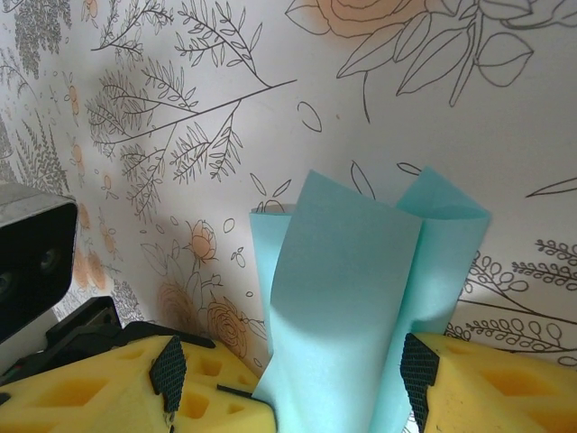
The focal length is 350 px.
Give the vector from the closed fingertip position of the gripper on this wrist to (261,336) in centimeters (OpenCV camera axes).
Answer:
(-1.3, 1.1, 4.3)

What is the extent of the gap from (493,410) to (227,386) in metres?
0.098

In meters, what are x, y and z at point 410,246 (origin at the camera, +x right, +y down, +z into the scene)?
(0.027, 0.007, 0.080)

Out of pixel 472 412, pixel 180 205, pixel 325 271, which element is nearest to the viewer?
pixel 472 412

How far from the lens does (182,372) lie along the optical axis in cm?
9.4

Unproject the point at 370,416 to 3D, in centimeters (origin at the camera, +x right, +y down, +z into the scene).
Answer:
(2.3, 5.9, 10.2)

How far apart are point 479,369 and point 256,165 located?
8.3 centimetres

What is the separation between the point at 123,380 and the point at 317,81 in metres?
0.083

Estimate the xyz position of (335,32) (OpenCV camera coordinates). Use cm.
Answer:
(1.1, -4.6, 8.8)

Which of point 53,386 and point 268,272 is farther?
point 268,272

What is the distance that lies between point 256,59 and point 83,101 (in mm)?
143

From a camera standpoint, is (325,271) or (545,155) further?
(325,271)

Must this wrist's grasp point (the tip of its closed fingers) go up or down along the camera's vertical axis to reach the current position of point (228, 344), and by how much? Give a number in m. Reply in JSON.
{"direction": "down", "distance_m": 0.020}

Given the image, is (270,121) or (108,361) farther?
(270,121)

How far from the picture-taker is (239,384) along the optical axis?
0.436 ft

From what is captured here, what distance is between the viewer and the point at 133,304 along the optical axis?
21.5cm

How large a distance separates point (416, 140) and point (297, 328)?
0.182 feet

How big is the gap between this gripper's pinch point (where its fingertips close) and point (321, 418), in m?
0.028

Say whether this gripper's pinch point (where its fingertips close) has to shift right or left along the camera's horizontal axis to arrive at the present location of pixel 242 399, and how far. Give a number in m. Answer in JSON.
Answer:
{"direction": "left", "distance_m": 0.019}

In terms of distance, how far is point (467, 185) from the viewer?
7.6cm

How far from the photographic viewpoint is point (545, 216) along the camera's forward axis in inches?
2.65

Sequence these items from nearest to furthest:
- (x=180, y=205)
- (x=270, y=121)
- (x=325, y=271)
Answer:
(x=325, y=271) → (x=270, y=121) → (x=180, y=205)

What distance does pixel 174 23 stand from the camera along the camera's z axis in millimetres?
130

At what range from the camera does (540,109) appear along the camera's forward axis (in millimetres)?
64

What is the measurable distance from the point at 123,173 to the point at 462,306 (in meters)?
0.171

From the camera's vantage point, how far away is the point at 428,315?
0.085 m

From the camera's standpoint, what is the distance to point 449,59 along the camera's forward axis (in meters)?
0.073
